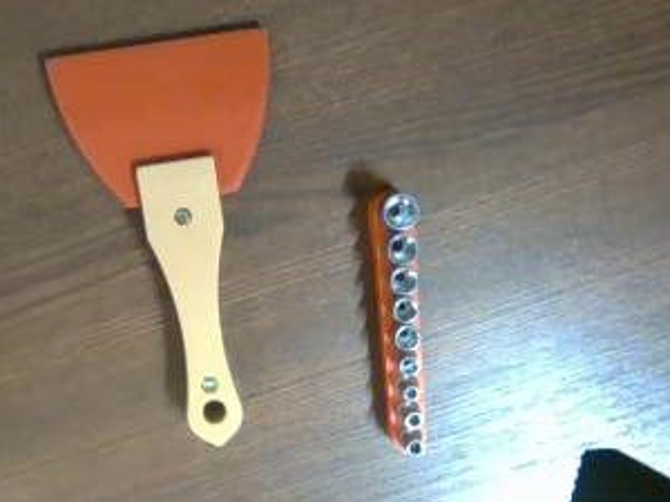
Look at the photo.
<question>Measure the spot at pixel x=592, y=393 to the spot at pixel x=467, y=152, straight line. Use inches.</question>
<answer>5.2 in</answer>
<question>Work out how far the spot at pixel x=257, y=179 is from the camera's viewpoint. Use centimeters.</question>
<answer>33.0 cm</answer>
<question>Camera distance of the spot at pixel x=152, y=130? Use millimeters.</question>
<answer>308 mm</answer>
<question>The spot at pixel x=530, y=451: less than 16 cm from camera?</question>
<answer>no</answer>
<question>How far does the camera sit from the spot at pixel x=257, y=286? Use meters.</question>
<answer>0.337 m</answer>
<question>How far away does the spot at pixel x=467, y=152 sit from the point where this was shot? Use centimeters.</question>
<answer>34.9 cm</answer>
